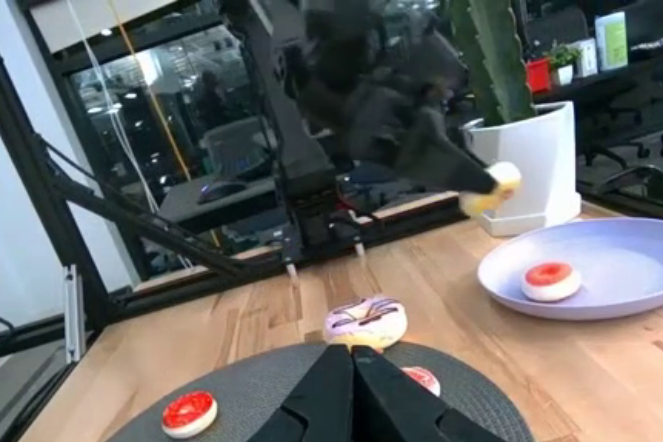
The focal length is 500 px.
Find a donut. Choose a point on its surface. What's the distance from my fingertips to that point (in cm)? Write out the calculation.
Where the fingertips would meet: pixel (356, 365), depth ≈ 10.9 cm
Donut: pixel (368, 322), depth ≈ 47.0 cm
Forward = object depth - fingertip depth = 47.0 - 10.9 = 36.1 cm
Right of the fingertips ≈ 4.7 cm
Down from the fingertips ≈ 2.2 cm
Total distance = sqrt(forward^2 + right^2 + down^2) = sqrt(36.1^2 + 4.7^2 + 2.2^2) = 36.5 cm
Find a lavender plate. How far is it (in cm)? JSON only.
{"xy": [642, 259], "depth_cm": 47.8}
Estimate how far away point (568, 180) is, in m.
0.626
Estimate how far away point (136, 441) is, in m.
0.448
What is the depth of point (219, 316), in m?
0.683
